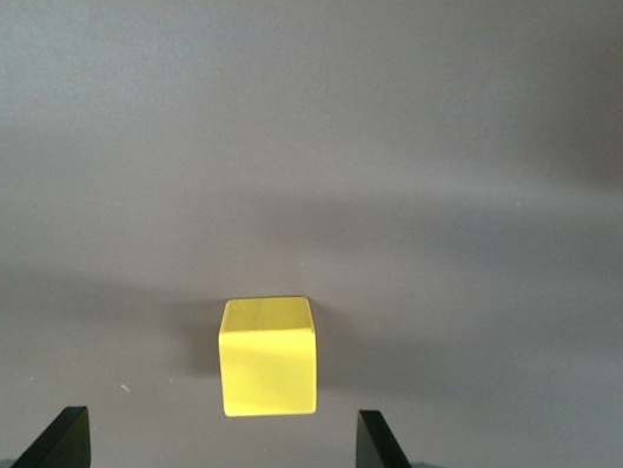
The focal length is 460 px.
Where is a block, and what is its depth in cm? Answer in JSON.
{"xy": [269, 357], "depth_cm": 23.4}
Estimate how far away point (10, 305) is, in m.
0.284
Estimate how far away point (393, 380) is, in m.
0.291
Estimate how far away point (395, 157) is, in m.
0.255
